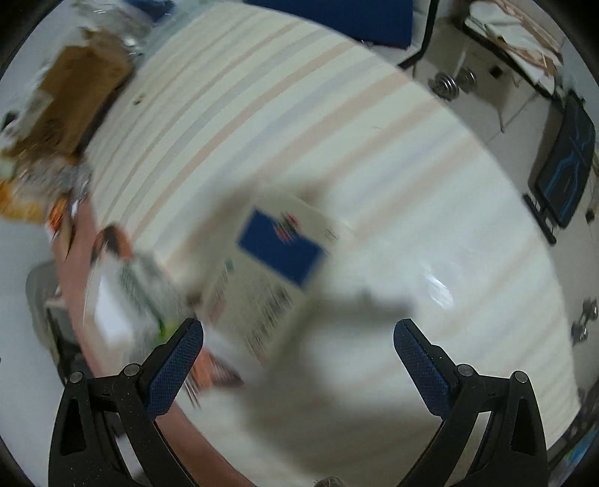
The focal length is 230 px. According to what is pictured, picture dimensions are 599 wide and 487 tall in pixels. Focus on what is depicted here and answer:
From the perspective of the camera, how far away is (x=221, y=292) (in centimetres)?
17.6

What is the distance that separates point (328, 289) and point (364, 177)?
0.085 metres

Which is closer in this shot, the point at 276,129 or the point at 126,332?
the point at 276,129

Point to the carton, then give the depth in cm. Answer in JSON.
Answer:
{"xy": [267, 281], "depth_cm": 16.4}

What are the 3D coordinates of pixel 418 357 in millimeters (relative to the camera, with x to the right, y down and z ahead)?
(49, 42, 77)

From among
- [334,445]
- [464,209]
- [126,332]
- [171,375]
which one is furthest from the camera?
[126,332]

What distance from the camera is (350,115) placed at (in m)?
0.155

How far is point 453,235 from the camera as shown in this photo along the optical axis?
13.8 cm

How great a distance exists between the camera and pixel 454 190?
136mm

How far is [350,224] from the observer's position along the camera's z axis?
15.5 centimetres

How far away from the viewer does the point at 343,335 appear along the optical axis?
0.162m

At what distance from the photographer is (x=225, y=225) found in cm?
18.3

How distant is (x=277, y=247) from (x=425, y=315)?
0.393ft

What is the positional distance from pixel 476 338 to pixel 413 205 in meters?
0.118

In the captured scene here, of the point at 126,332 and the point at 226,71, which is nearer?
the point at 226,71

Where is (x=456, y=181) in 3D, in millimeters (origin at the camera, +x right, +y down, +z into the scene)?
(118, -53, 135)

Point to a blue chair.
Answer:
[337, 14]

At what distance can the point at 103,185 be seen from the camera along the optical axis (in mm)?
251

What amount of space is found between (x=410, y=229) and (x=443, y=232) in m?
0.026
